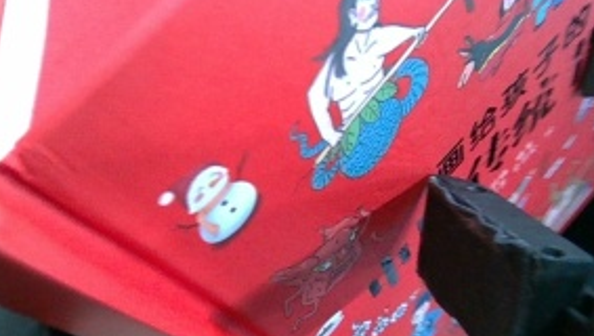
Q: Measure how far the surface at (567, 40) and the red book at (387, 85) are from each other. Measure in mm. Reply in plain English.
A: Straight-line distance, the surface at (567, 40) to the red book at (387, 85): 77 mm.
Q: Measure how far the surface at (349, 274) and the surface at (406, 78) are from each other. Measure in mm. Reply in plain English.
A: Straight-line distance, the surface at (349, 274) to the surface at (406, 78): 55 mm.
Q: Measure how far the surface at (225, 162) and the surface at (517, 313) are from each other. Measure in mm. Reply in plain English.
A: Straight-line distance, the surface at (225, 162) to the surface at (517, 313): 52 mm.
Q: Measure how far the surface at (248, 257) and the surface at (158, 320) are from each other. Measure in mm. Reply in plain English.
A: Straight-line distance, the surface at (248, 257) to the surface at (158, 320): 23 mm.
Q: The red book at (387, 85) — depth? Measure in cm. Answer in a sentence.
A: Relative to the camera, the red book at (387, 85) sits at a depth of 8.0 cm.
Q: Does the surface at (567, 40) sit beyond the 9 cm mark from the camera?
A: Yes
